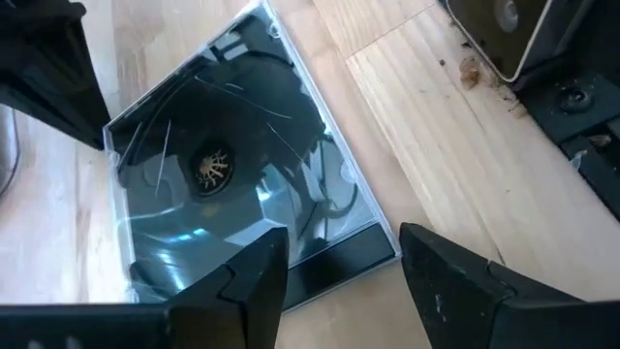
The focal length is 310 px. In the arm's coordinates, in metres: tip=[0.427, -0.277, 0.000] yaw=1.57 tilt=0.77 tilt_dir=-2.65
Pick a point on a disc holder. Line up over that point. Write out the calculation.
Disc holder: at (211, 168)
Going straight down, the gripper lands at: (341, 232)
Gap right in the image ≈ -0.062 m
Gap up in the image ≈ 0.033 m
Image right, in the arm's axes = (cos(yaw), sin(yaw)) = (cos(1.57), sin(1.57)) = (0.001, 1.000)
Image up, in the arm's axes = (-sin(yaw), cos(yaw)) = (-1.000, 0.001)
Move = gap right × image right + gap up × image up = -0.062 × (0.001, 1.000) + 0.033 × (-1.000, 0.001) = (-0.033, -0.062) m
New position = tip + move = (0.427, -0.277) + (-0.033, -0.062) = (0.394, -0.339) m
Length of the move = √((-0.033)² + (-0.062)²) = 0.070 m
Lined up already (within 0.02 m)? 0.070 ≥ 0.02, so no
